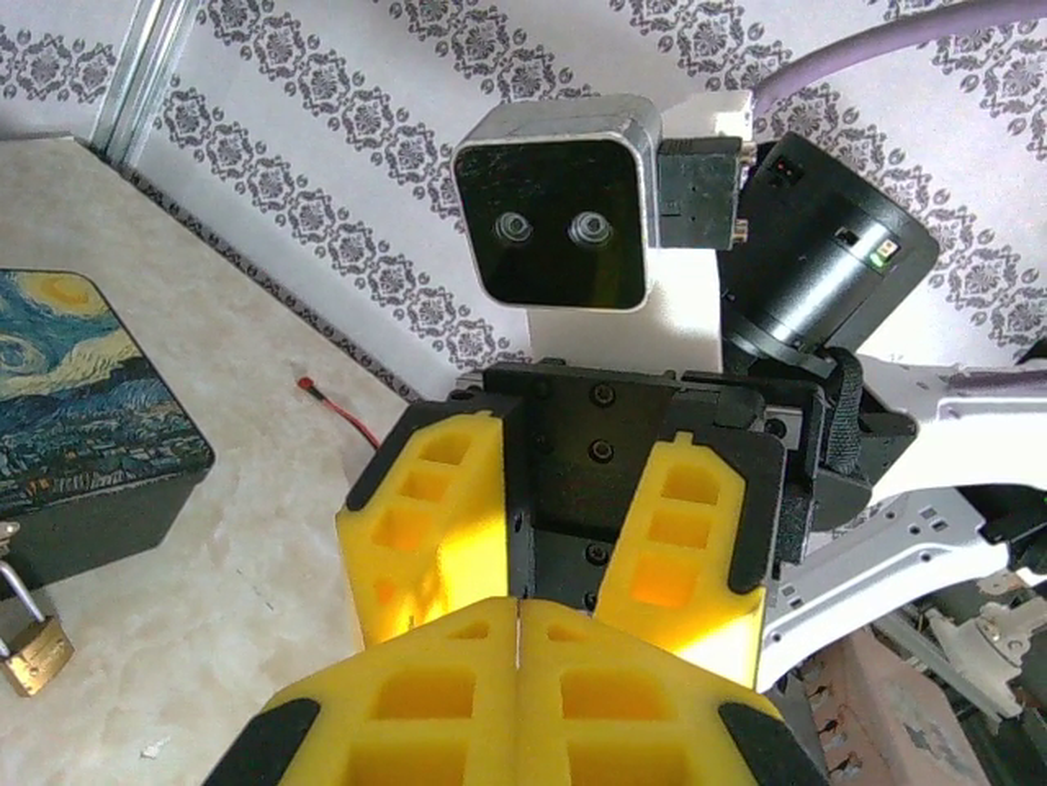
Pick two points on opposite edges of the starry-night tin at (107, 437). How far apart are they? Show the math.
True size ≈ 17.0 cm
Endpoints: (107, 302), (107, 562)
Apparent size = 562 - 302 = 260 px
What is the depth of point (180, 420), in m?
0.396
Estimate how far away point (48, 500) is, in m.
0.311
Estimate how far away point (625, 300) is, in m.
0.147
